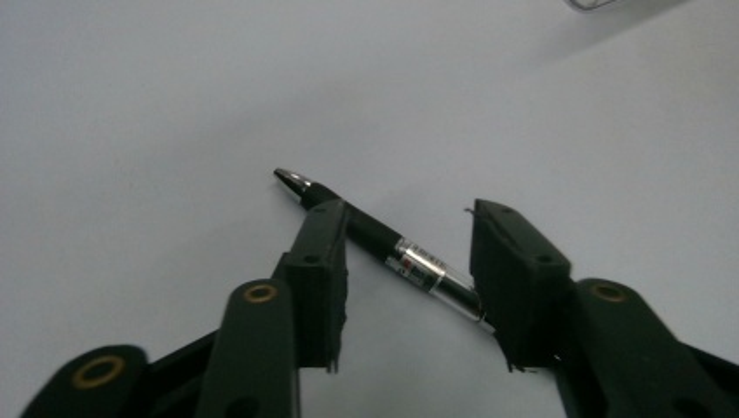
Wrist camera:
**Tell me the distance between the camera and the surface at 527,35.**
20.1 cm

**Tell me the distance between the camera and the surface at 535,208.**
15.4 cm

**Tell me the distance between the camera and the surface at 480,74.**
18.5 cm

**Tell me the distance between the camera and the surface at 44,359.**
11.5 cm

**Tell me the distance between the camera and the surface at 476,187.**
15.6 cm

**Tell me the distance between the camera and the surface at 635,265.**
14.7 cm

